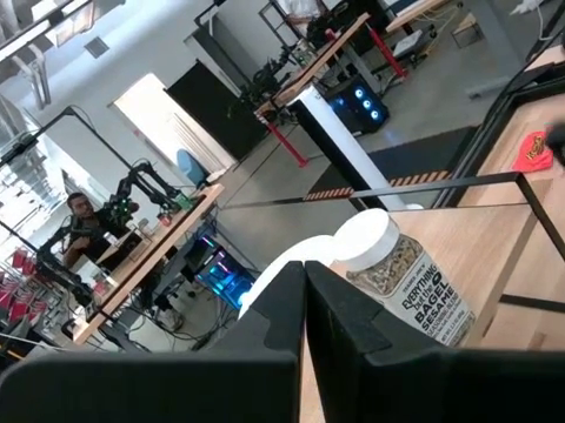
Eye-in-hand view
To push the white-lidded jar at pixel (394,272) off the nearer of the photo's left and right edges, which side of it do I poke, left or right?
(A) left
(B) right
A
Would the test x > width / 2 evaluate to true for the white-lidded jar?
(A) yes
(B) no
A
